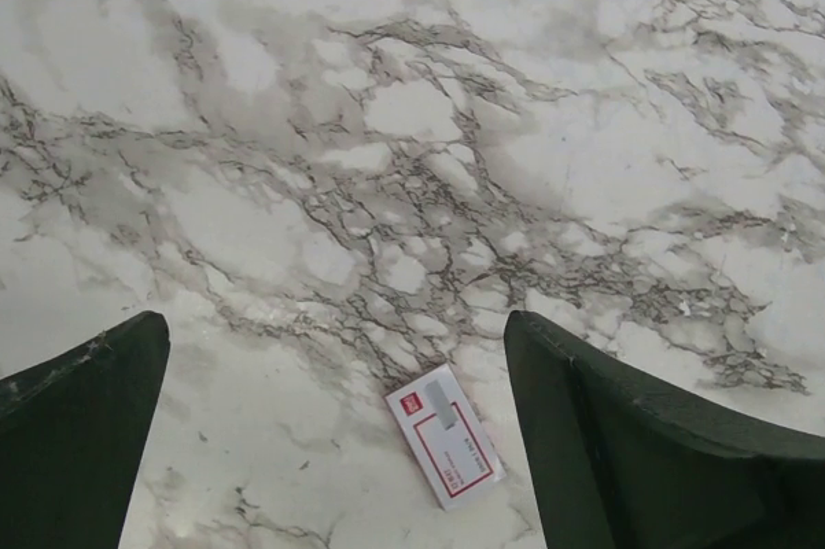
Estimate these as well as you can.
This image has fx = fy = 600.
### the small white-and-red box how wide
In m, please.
0.038 meters.

